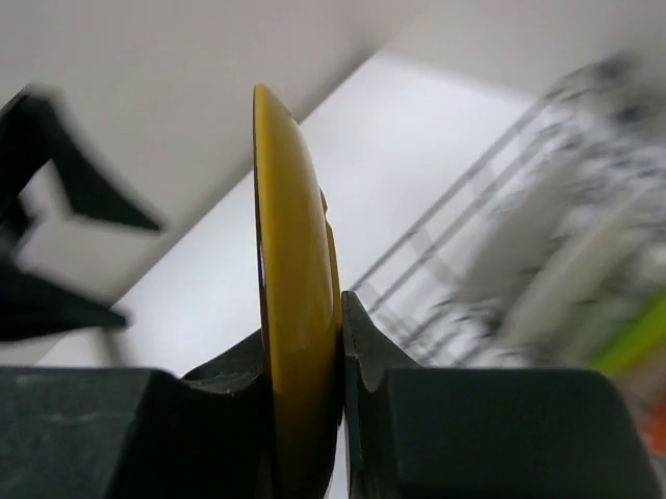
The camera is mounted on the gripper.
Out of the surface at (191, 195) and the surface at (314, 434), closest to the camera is the surface at (314, 434).
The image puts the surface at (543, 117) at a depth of 55.1 centimetres.
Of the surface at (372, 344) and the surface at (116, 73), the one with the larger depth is the surface at (116, 73).
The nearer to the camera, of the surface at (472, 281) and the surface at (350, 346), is the surface at (350, 346).
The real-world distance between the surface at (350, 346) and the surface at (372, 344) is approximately 0.5 centimetres.
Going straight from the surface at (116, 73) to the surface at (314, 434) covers 65.9 centimetres.
